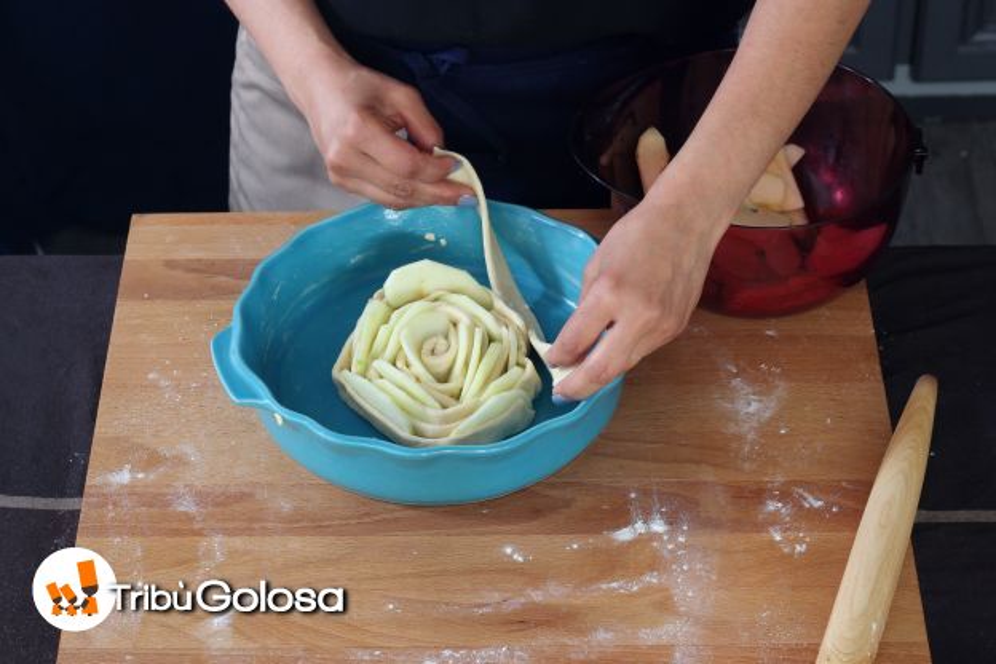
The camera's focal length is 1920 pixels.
Q: What is the distance between the camera and the red glass bowl at (x=824, y=176)?
A: 3.14 m B: 0.70 m C: 1.48 m D: 6.63 m
A: C
Q: Would the dough rose at (x=438, y=361) be more than 3.4 m from the camera in this shot?
A: Yes B: No
A: B
Q: The surface at (x=305, y=321) to the blue ceramic pie dish at (x=326, y=315), how far?
A: 0.02 m.
Q: Taking depth into account, what's the distance between the red glass bowl at (x=824, y=176) and the navy blue apron at (x=519, y=106)?
A: 0.25 m B: 0.16 m C: 0.67 m D: 0.41 m
A: A
